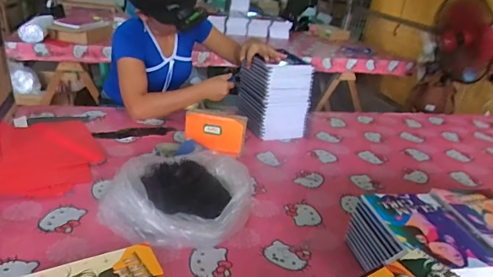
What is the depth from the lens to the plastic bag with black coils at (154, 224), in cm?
75.7
